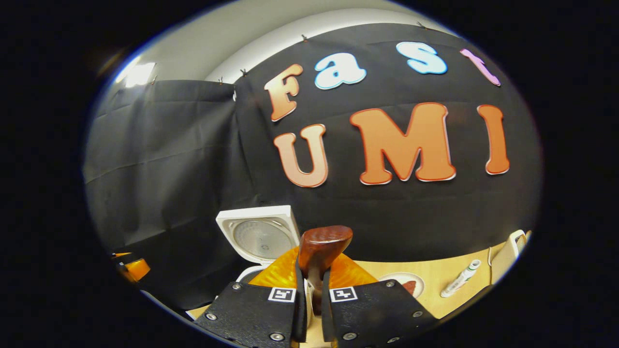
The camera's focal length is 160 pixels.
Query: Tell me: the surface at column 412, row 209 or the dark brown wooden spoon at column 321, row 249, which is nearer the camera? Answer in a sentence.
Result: Depth-wise, of the surface at column 412, row 209 and the dark brown wooden spoon at column 321, row 249, the nearer is the dark brown wooden spoon at column 321, row 249.
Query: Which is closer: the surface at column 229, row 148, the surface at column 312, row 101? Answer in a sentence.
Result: Of the surface at column 229, row 148 and the surface at column 312, row 101, the one in front from the camera's view is the surface at column 312, row 101.
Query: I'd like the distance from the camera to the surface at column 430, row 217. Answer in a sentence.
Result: The camera is separated from the surface at column 430, row 217 by 44.3 centimetres.
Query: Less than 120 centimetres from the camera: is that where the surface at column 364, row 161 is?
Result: yes
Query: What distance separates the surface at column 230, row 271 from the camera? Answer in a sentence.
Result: The surface at column 230, row 271 appears at a camera distance of 67.6 centimetres.
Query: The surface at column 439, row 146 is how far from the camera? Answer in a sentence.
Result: The camera sees the surface at column 439, row 146 at a depth of 38.3 centimetres.
